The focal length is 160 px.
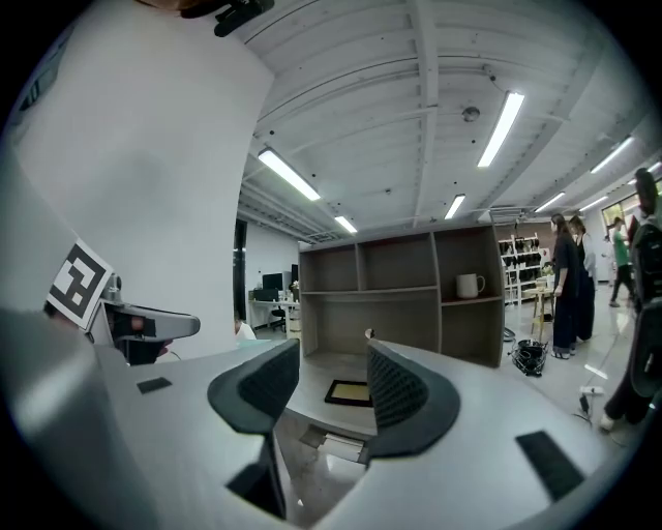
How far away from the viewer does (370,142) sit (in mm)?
1787

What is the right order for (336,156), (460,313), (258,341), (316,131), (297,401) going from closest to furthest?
1. (297,401)
2. (460,313)
3. (258,341)
4. (316,131)
5. (336,156)

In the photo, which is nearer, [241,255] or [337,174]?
[337,174]

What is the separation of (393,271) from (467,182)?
3411 mm

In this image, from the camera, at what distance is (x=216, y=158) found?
1.685 feet

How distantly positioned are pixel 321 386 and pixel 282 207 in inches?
135.43

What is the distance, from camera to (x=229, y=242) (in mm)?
594

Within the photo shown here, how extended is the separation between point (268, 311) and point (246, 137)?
3.89 metres

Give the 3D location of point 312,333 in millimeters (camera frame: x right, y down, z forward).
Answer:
(-112, 387, 820)

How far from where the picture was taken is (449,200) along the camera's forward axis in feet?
10.20

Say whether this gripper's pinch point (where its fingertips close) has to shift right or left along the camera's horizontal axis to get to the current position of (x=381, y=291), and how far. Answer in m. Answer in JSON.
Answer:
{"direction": "right", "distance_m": 0.200}

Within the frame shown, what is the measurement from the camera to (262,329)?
3.57 metres

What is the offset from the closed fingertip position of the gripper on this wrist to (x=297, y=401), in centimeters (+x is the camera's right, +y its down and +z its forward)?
(-10.7, 38.7, 29.3)

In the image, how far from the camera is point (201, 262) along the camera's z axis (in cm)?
47.6

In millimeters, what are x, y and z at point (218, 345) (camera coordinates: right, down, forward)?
(-450, 320, 493)

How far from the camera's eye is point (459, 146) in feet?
5.21

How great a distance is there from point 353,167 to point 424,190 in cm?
151.1

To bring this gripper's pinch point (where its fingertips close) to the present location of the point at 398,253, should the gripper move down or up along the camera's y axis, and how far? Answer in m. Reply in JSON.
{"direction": "up", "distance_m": 0.106}

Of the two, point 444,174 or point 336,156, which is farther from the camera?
point 444,174

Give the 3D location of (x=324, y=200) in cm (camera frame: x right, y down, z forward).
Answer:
(-19.2, -141.7, 329.8)

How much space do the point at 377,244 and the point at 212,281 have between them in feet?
2.34

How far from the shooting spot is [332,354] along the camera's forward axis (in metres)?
0.75

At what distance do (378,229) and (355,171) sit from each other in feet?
7.57

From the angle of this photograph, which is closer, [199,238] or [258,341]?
[199,238]

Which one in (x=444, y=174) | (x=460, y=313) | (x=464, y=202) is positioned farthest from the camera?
(x=464, y=202)

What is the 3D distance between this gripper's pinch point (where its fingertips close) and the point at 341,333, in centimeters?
75.9

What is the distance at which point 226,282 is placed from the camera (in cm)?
56.8
